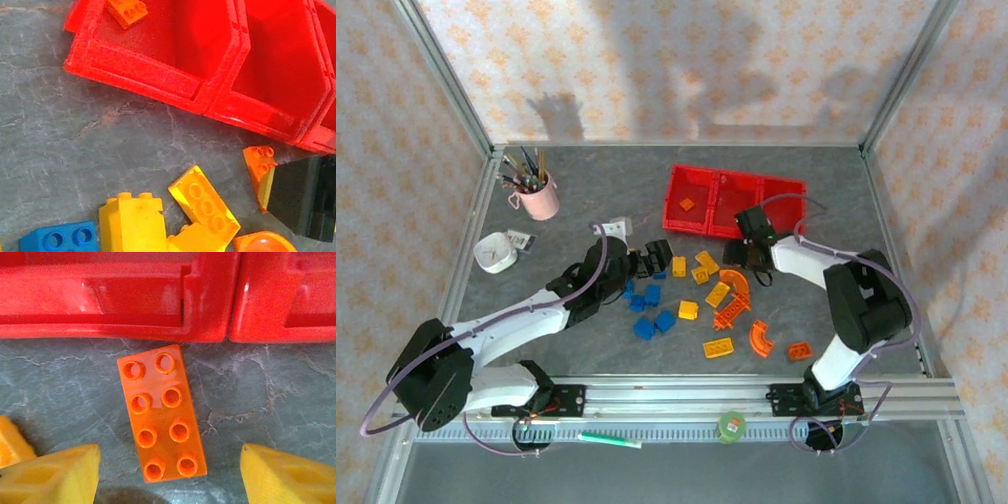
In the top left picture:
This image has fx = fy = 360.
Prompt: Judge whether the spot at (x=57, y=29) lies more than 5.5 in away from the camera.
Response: yep

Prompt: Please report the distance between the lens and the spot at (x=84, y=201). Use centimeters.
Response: 24.3 cm

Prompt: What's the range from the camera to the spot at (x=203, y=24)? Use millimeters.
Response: 317 mm

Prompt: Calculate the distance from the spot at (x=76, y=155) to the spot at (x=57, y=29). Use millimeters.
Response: 106 mm

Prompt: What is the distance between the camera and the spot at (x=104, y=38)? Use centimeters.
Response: 30.6 cm

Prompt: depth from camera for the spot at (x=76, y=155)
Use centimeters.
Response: 25.2 cm

